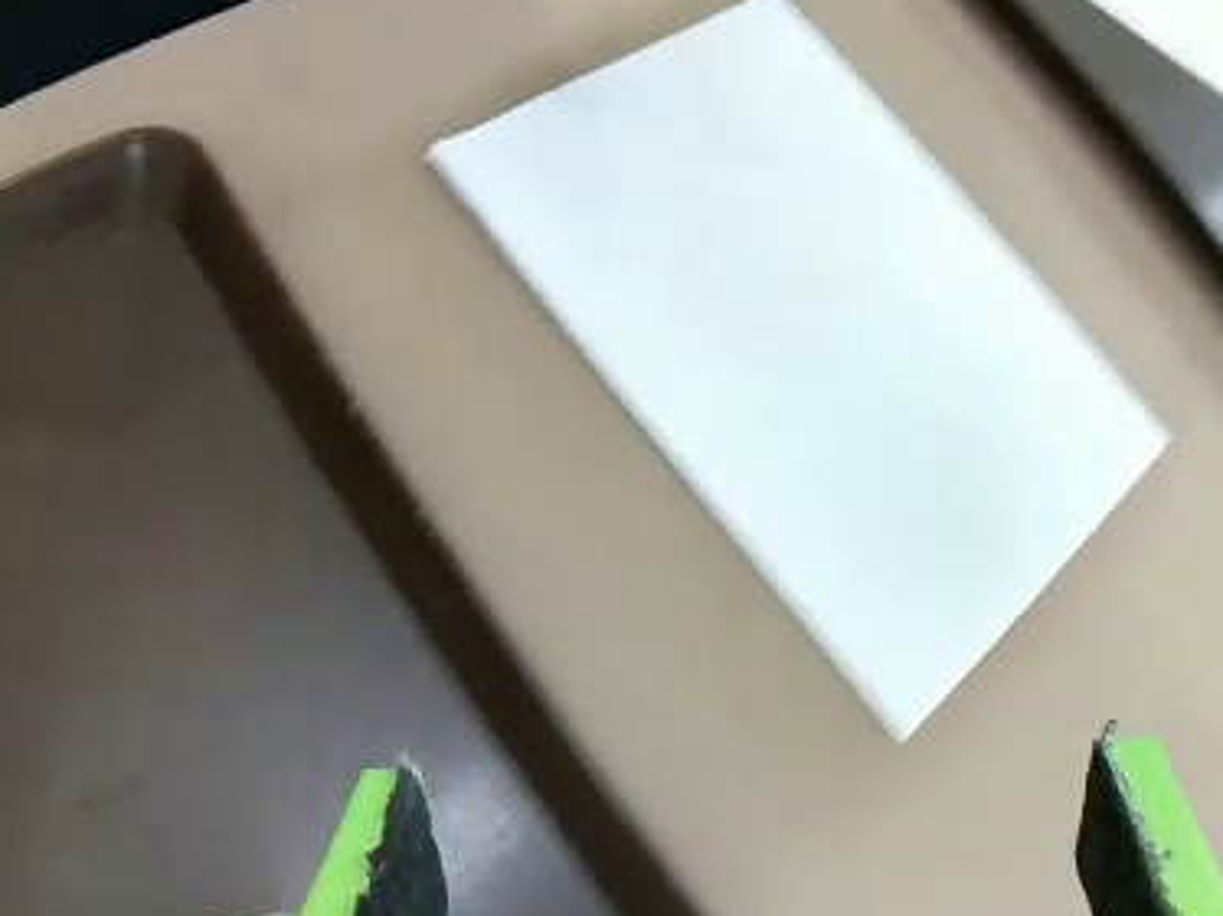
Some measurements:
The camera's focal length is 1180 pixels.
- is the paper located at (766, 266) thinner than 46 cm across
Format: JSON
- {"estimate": true}
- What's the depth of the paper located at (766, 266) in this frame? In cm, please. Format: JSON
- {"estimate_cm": 49.5}
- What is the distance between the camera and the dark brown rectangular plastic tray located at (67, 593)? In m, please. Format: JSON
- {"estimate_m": 0.336}
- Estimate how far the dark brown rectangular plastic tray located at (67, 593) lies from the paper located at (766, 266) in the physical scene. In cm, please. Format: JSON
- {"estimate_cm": 30.3}
